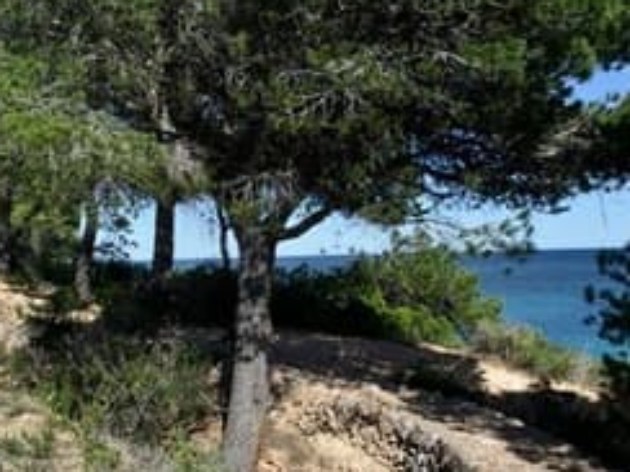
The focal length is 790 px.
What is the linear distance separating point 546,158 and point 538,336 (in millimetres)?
7528

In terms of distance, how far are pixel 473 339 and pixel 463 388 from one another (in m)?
4.54

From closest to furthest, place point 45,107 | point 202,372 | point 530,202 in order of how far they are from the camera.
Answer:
point 45,107 < point 530,202 < point 202,372

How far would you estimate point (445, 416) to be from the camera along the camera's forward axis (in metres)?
8.16

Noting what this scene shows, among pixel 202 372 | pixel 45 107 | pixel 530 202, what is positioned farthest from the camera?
pixel 202 372

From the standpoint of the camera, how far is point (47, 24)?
21.8 ft

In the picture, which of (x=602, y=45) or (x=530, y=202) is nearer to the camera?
(x=602, y=45)

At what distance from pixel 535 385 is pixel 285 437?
4.31 m

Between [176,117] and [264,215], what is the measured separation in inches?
47.6

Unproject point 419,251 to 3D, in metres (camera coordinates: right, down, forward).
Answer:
(0.91, 0.15, 7.32)

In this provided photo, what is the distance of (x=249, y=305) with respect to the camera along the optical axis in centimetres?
768

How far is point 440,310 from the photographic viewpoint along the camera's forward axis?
592 inches

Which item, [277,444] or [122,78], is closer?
[122,78]

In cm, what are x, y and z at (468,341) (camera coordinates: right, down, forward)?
(267, 190, 1441)

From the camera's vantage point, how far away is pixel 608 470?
22.5 feet

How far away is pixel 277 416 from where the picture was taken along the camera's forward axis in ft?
28.7

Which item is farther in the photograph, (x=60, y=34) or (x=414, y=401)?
(x=414, y=401)

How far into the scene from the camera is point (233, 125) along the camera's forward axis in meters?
7.00

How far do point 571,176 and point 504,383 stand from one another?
14.7 feet

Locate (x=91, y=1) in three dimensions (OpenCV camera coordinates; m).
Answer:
(-1.81, -1.88, 6.23)

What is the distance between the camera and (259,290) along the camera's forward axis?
770cm

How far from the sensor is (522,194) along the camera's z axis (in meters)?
7.55

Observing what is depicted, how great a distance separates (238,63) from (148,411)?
4.08 meters
